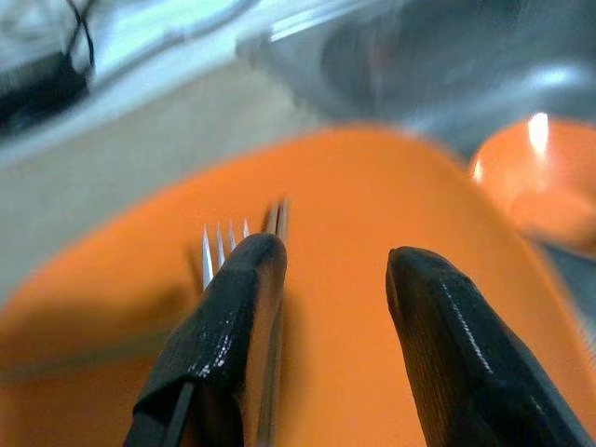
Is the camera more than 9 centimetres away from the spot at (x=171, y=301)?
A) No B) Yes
B
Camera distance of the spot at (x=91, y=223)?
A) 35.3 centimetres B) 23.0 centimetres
B
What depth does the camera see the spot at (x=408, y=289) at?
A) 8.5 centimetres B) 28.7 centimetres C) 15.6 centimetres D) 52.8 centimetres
A
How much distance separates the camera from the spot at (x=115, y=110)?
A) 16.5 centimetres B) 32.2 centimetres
B
